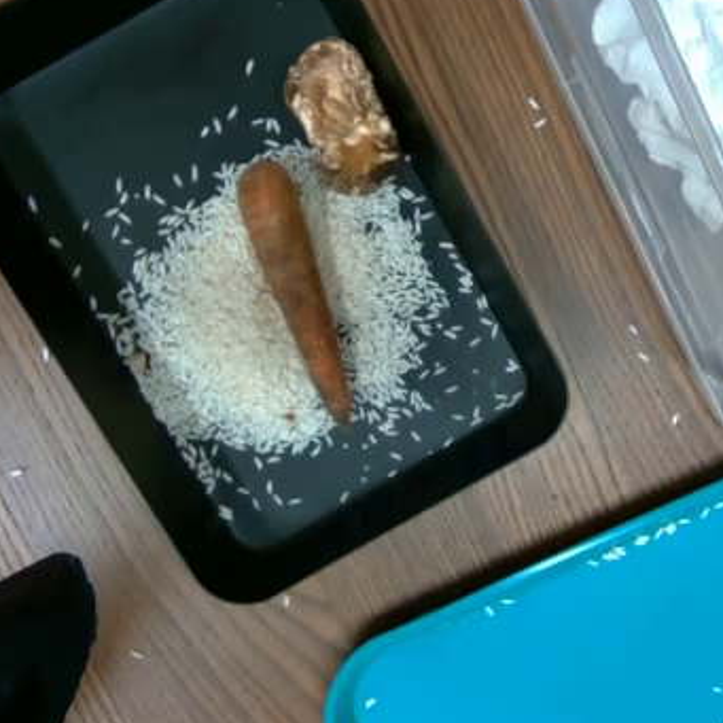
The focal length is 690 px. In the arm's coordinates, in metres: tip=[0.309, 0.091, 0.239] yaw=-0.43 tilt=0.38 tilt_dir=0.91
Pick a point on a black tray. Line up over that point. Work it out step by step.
Black tray: at (90, 77)
Where the gripper would land: (376, 377)
Gap right in the image ~ -0.131 m
Gap up in the image ~ 0.137 m
Image right, in the arm's axes = (cos(yaw), sin(yaw)) = (cos(-0.43), sin(-0.43)) = (0.909, -0.417)
Image up, in the arm's axes = (-sin(yaw), cos(yaw)) = (0.417, 0.909)
Move = gap right * image right + gap up * image up = -0.131 * (0.909, -0.417) + 0.137 * (0.417, 0.909) = (-0.062, 0.179) m
Target = tip + move = (0.309, 0.091) + (-0.062, 0.179) = (0.247, 0.270) m
Distance to move = sqrt((-0.062)**2 + 0.179**2) = 0.189 m
Lined up to begin with (within 0.02 m)? 0.189 >= 0.02, so no
